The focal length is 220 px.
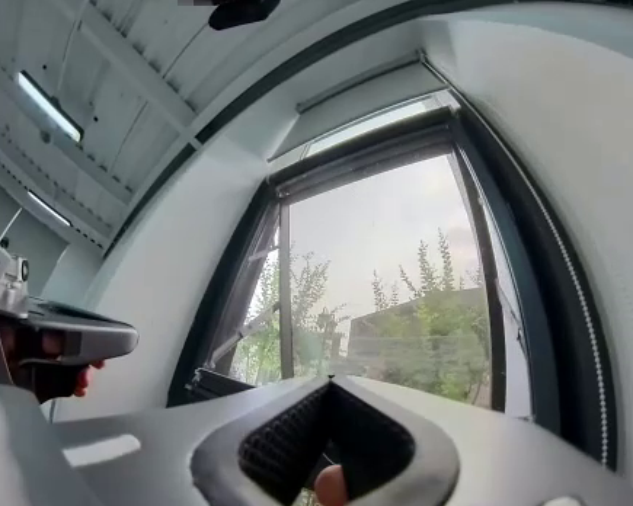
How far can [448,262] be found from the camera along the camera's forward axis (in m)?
0.532

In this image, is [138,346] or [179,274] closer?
[138,346]

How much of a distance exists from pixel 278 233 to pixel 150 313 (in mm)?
522

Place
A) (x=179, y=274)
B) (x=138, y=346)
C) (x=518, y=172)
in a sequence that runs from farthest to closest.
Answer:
(x=179, y=274) > (x=138, y=346) > (x=518, y=172)

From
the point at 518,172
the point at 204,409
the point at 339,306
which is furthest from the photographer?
the point at 339,306

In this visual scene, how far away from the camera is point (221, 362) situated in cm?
56.2

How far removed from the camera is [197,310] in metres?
0.550

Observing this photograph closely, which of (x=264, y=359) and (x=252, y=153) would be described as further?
(x=252, y=153)

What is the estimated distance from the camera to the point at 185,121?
155.2cm

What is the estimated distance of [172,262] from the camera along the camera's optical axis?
0.514 meters

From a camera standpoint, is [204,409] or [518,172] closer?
[204,409]

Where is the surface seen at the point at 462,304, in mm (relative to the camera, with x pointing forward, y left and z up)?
(488, -374, -130)

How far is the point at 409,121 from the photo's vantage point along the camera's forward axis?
57.5 centimetres

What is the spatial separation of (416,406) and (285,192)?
86.8 cm

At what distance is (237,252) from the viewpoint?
2.209ft

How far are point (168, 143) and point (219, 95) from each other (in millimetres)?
966

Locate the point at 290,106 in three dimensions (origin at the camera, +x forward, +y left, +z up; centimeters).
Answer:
(112.2, 15.4, 82.2)

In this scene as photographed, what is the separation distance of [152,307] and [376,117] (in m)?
0.859

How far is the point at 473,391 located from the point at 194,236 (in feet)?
2.783

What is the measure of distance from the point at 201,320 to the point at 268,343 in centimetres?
26.7

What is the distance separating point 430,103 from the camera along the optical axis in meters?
0.566

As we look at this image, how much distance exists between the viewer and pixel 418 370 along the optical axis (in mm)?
506

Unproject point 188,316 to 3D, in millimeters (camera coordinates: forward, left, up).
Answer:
(524, 339, -162)
